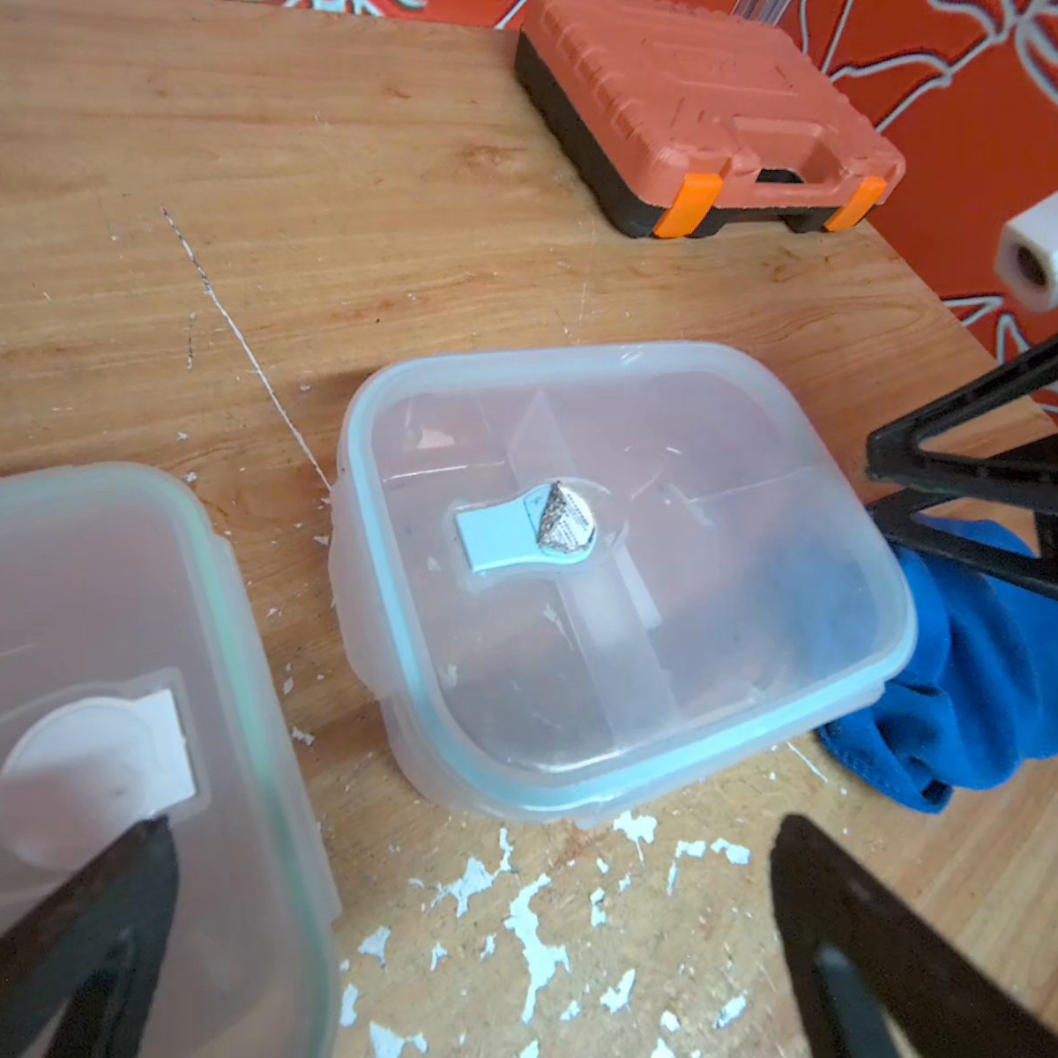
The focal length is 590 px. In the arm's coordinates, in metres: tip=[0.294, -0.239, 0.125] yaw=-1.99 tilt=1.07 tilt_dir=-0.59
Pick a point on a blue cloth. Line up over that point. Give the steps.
Blue cloth: pixel (1004, 692)
Going straight down, the gripper lands at: (362, 882)
Offset right in the picture ~ 0.261 m
Offset up in the picture ~ 0.065 m
Picture right, in the arm's axes = (cos(yaw), sin(yaw)) = (cos(-1.99), sin(-1.99)) = (-0.407, -0.913)
Picture up, in the arm's axes = (-sin(yaw), cos(yaw)) = (0.913, -0.407)
Move = offset right * picture right + offset up * picture up = 0.261 * (-0.407, -0.913) + 0.065 * (0.913, -0.407) = (-0.047, -0.265) m
Goal = tip + move = (0.294, -0.239) + (-0.047, -0.265) = (0.247, -0.504) m
Length of the move = sqrt((-0.047)**2 + (-0.265)**2) = 0.269 m
Already lined up (within 0.02 m)? 0.269 >= 0.02, so no
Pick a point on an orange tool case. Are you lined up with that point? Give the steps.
Orange tool case: pixel (704, 130)
Going straight down, the gripper lands at: (362, 882)
Offset right in the picture ~ 0.175 m
Offset up in the picture ~ 0.388 m
Picture right, in the arm's axes = (cos(yaw), sin(yaw)) = (cos(-1.99), sin(-1.99)) = (-0.407, -0.913)
Picture up, in the arm's axes = (-sin(yaw), cos(yaw)) = (0.913, -0.407)
Move = offset right * picture right + offset up * picture up = 0.175 * (-0.407, -0.913) + 0.388 * (0.913, -0.407) = (0.283, -0.318) m
Goal = tip + move = (0.294, -0.239) + (0.283, -0.318) = (0.577, -0.557) m
Length of the move = sqrt(0.283**2 + (-0.318)**2) = 0.426 m
Lined up (within 0.02 m)? 0.426 >= 0.02, so no
